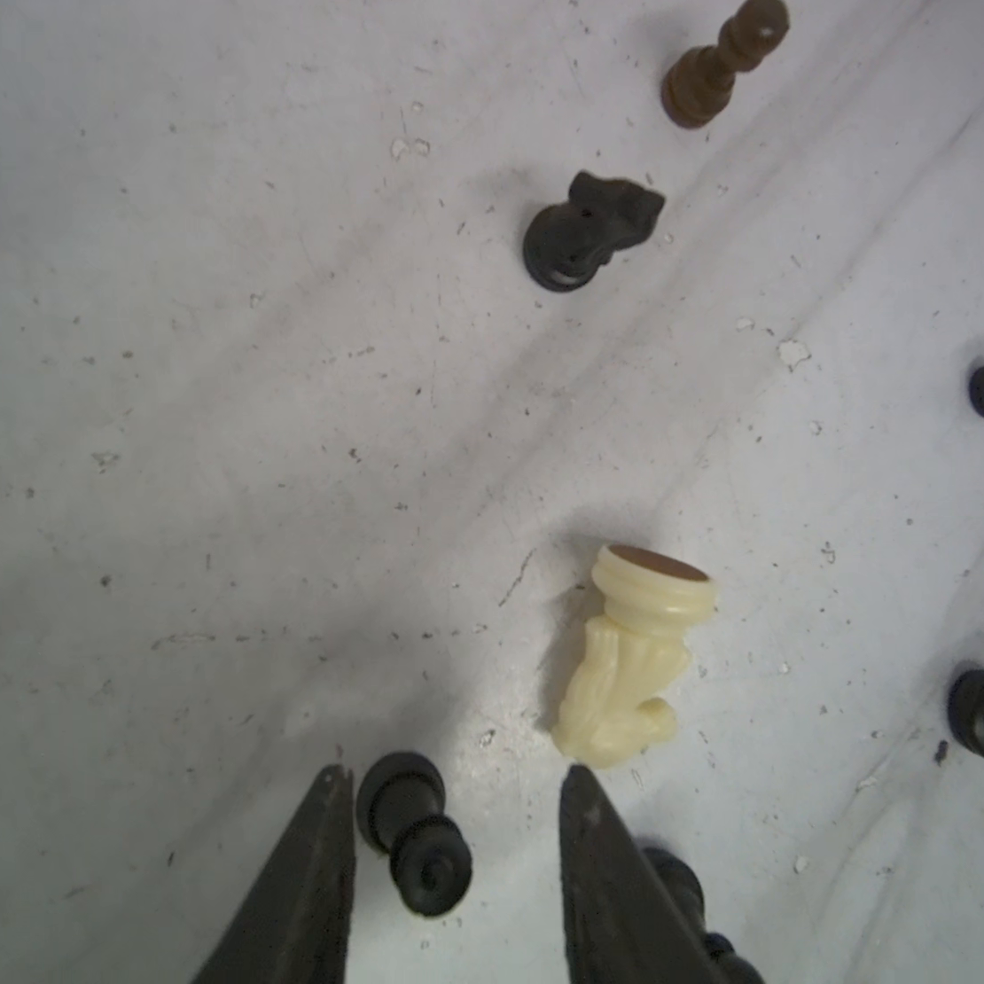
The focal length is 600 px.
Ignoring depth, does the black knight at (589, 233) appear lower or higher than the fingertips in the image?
Higher
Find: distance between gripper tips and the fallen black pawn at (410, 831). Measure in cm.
1.0 cm
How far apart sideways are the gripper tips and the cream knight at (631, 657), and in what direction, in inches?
Right: 1.4 in
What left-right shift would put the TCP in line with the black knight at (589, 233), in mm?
Right: 28 mm
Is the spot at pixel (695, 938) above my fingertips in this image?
No
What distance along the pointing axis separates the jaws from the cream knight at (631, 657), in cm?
2.4 cm
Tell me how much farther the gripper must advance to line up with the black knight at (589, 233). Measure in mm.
59 mm
